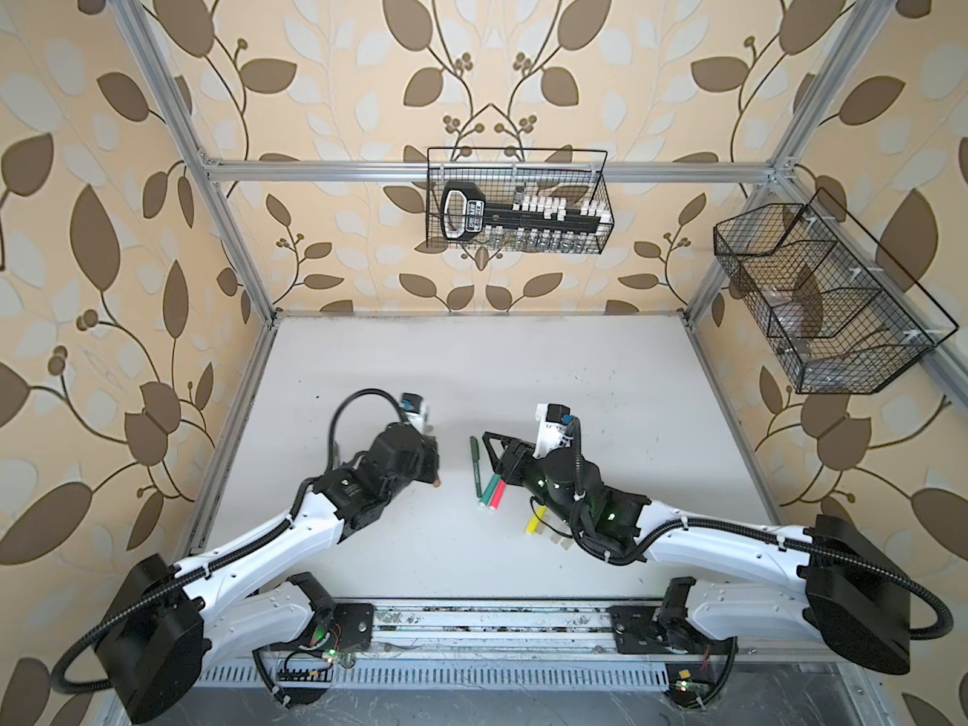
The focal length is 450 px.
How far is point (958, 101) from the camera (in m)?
0.61
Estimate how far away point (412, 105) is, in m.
0.84
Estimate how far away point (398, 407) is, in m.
0.70
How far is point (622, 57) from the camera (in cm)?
78.7
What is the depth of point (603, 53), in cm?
77.8
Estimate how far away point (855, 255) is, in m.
0.73
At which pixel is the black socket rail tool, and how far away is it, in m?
(533, 223), 0.844 m
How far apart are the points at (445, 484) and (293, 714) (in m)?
0.44
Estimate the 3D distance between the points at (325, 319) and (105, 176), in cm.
59.5
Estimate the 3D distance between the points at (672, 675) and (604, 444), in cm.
41.8
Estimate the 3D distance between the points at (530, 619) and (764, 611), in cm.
36.5
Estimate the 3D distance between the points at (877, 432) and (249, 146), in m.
1.26
